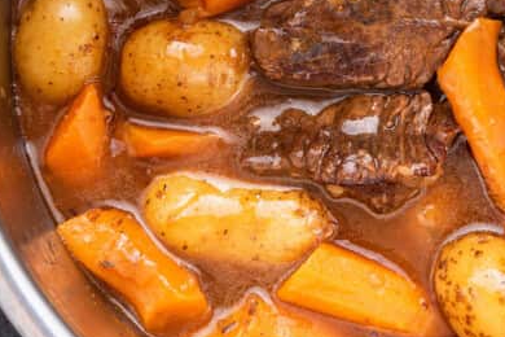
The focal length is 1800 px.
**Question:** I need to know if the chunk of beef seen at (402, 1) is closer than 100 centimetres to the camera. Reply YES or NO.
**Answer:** YES

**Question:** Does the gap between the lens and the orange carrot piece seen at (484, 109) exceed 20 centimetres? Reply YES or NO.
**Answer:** YES

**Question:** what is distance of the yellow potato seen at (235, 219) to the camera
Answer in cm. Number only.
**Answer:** 50.7

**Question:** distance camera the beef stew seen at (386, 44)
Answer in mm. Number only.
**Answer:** 532

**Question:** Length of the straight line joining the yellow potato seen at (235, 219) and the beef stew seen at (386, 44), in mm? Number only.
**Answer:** 70

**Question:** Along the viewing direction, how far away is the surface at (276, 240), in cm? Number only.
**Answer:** 50.8

